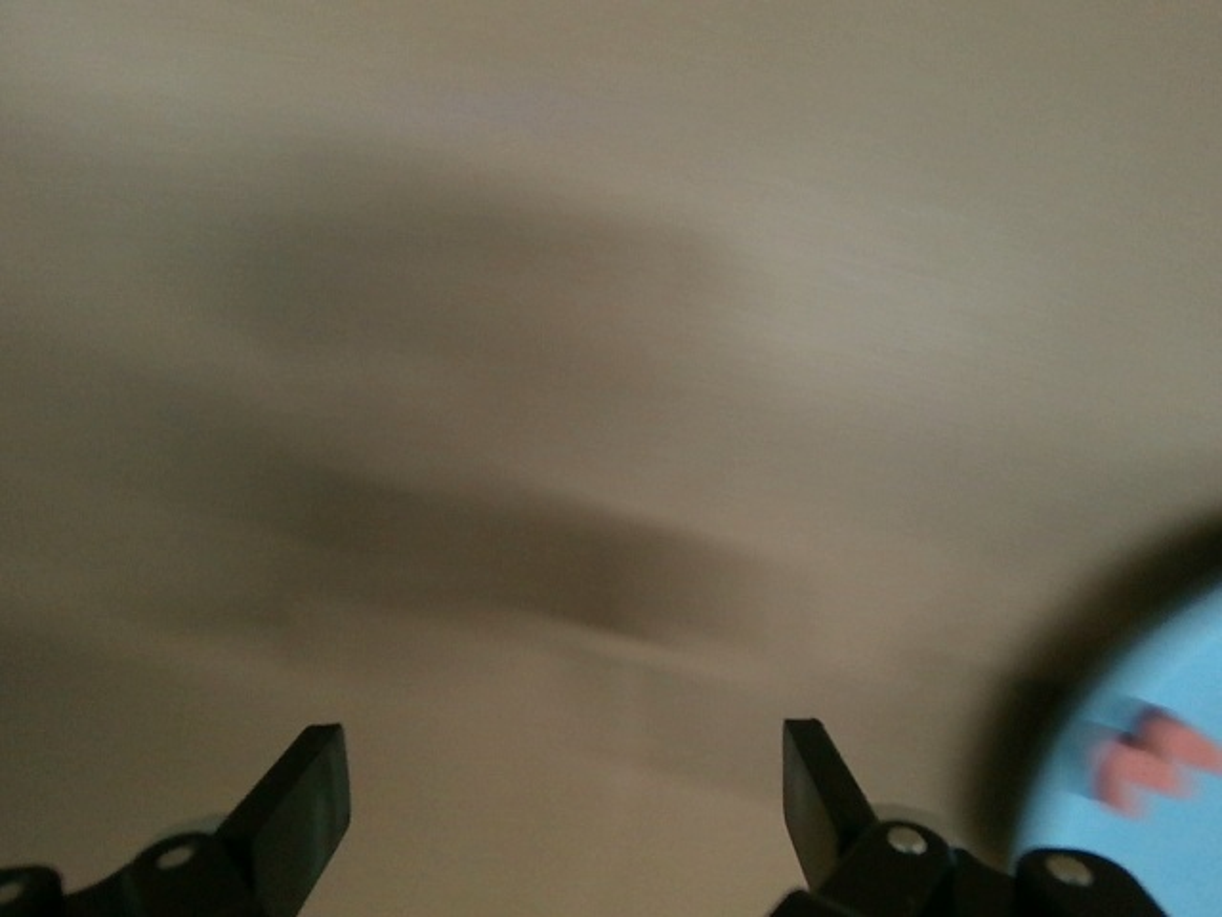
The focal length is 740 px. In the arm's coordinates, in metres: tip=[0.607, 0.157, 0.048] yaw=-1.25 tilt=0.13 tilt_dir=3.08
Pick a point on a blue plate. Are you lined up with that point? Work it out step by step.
Blue plate: at (1146, 822)
Where the gripper would land: (585, 624)
Gap right in the picture ≈ 0.168 m
Gap up in the picture ≈ -0.063 m
Picture right, in the arm's axes = (cos(yaw), sin(yaw)) = (cos(-1.25), sin(-1.25)) = (0.315, -0.949)
Picture up, in the arm's axes = (-sin(yaw), cos(yaw)) = (0.949, 0.315)
Move = gap right × picture right + gap up × picture up = 0.168 × (0.315, -0.949) + (-0.063) × (0.949, 0.315) = (-0.007, -0.179) m
Target = tip + move = (0.607, 0.157) + (-0.007, -0.179) = (0.600, -0.022) m
Distance to move = √((-0.007)² + (-0.179)²) = 0.179 m
Lined up (within 0.02 m)? 0.179 ≥ 0.02, so no
